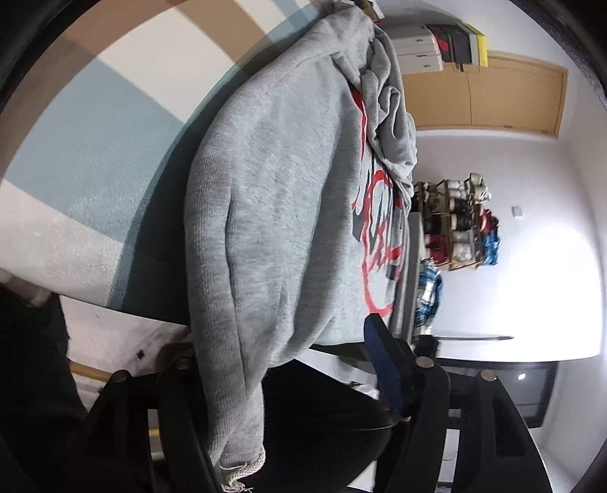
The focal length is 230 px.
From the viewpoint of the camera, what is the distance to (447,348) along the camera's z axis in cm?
124.9

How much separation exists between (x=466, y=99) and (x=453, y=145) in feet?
1.49

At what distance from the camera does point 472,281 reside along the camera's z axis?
4.067ft

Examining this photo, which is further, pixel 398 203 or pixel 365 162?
pixel 398 203

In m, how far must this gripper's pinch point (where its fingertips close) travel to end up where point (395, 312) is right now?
0.43

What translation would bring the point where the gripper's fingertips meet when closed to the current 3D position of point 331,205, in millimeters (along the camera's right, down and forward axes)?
(24, -83, 73)

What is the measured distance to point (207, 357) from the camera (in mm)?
76

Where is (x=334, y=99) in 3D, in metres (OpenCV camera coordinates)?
(0.033, -0.177, 0.214)

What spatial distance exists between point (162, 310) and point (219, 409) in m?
0.05

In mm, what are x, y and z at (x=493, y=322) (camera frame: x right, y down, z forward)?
(1199, 395, 1103)

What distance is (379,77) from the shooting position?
0.856 feet

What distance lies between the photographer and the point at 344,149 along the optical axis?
0.22 metres

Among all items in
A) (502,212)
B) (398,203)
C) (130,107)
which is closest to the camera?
(130,107)

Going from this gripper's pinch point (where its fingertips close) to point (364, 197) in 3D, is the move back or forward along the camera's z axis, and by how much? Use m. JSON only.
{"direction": "forward", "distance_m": 0.164}

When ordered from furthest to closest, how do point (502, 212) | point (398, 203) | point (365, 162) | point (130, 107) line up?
point (502, 212)
point (398, 203)
point (365, 162)
point (130, 107)

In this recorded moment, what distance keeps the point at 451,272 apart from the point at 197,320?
1.61 m

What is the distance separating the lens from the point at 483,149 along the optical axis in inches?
54.13

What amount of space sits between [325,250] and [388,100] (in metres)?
0.27

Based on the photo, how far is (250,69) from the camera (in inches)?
4.79

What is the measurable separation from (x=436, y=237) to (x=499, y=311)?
662 millimetres

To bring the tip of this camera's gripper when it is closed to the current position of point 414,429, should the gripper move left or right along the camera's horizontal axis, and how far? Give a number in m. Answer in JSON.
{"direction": "right", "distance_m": 0.031}

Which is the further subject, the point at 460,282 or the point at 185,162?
the point at 460,282

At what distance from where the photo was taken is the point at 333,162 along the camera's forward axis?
21.3 centimetres

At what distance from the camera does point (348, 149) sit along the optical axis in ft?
0.72

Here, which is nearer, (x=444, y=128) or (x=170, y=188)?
(x=170, y=188)

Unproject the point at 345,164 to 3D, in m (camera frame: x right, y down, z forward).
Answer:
(0.040, -0.095, 0.216)

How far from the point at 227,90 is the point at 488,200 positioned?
162.3cm
